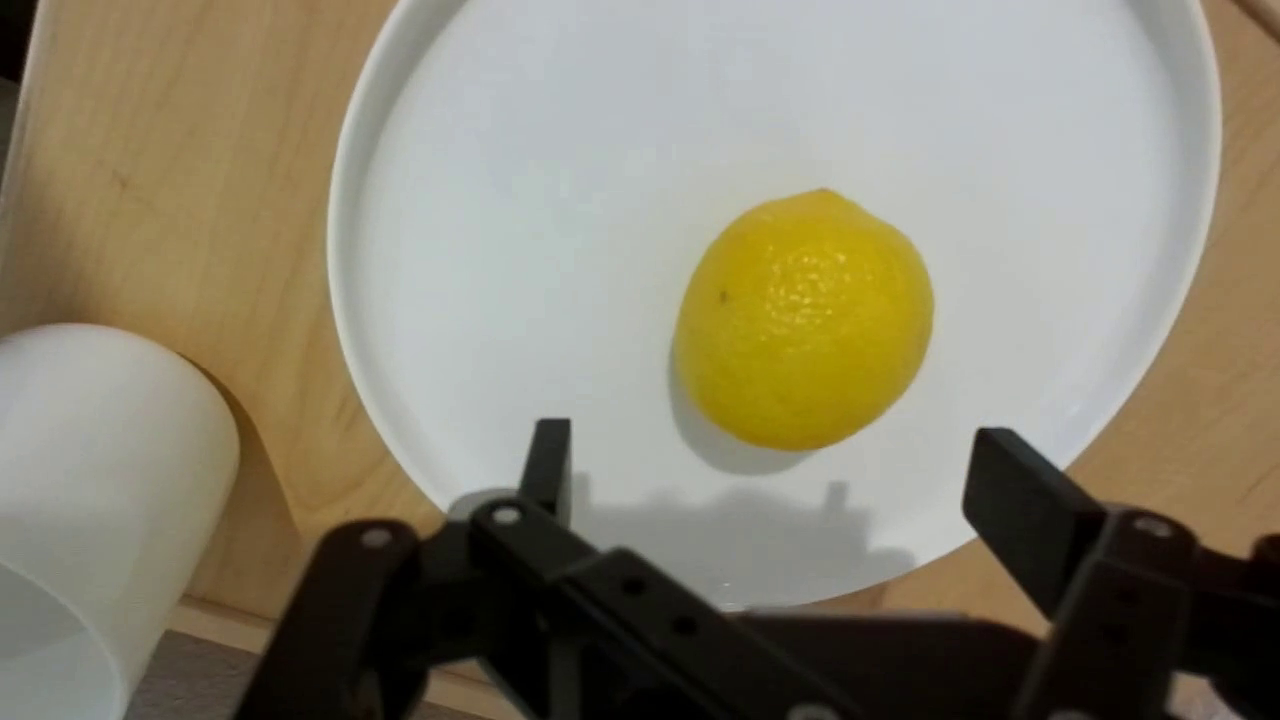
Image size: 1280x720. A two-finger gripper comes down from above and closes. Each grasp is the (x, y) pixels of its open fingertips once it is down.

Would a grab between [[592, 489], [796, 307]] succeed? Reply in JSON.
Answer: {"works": false, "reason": "finger_hits_object"}

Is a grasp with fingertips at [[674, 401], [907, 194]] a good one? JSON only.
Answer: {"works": true}

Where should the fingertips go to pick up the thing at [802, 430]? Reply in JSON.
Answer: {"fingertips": [[655, 383], [941, 237]]}

